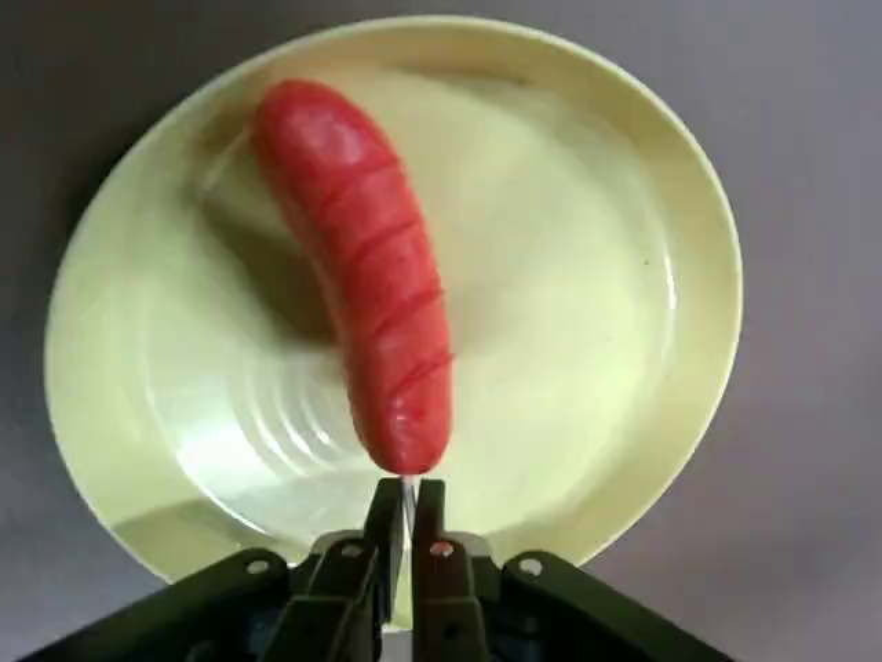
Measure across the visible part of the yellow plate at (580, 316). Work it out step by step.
Physical size ≈ 17.8 cm
Opposite edges: (49, 307), (742, 281)
Size in pixels = √((742 − 49)² + (307 − 281)²) = 693 px
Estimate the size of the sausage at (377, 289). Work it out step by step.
Physical size ≈ 8.9 cm
Opposite edges: (300, 80), (440, 459)
Size in pixels = √((440 − 300)² + (459 − 80)²) = 404 px
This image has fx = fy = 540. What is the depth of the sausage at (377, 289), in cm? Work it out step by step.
Depth = focal length × physical size / size in pixels = 540 × 8.9 / 404 = 11.9 cm
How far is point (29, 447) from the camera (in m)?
0.147
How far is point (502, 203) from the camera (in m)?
0.145
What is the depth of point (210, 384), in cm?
15.0
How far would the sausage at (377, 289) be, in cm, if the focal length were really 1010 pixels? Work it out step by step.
Depth = focal length × physical size / size in pixels = 1010 × 8.9 / 404 = 22.2 cm
